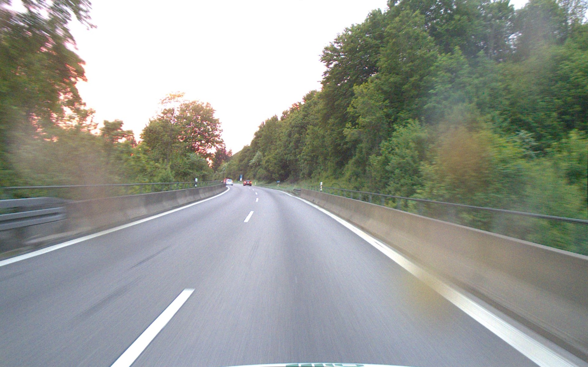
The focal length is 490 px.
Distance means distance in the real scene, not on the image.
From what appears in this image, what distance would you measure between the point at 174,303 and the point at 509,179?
1962 centimetres

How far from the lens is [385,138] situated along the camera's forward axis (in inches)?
1826

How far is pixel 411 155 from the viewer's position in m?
35.9

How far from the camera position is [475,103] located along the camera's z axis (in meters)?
37.5

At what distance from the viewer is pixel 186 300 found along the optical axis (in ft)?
20.9

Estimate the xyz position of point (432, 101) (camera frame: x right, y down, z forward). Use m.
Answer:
(11.27, -6.34, 41.68)

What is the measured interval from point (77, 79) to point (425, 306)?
622 inches

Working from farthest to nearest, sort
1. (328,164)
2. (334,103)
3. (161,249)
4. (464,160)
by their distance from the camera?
(328,164), (334,103), (464,160), (161,249)

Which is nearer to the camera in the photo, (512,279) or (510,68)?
(512,279)

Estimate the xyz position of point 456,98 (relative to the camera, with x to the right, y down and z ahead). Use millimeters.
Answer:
(12884, -6352, 40349)

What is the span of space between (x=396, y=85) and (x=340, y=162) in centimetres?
2187

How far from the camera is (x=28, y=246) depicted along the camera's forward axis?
10704 millimetres

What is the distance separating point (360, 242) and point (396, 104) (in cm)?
4419

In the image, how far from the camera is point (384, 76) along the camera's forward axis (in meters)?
48.2

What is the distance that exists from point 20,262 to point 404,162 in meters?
30.3

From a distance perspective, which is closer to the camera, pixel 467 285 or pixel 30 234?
pixel 467 285

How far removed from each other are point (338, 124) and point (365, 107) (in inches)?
676

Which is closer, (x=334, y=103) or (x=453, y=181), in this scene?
(x=453, y=181)

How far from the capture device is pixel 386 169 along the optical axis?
42.3m

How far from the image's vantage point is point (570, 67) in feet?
137

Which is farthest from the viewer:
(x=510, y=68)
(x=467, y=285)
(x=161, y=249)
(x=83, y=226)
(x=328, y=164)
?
(x=328, y=164)

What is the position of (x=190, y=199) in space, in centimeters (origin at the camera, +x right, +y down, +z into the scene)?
(-679, 114, 3111)

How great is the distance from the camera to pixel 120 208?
17.1 metres
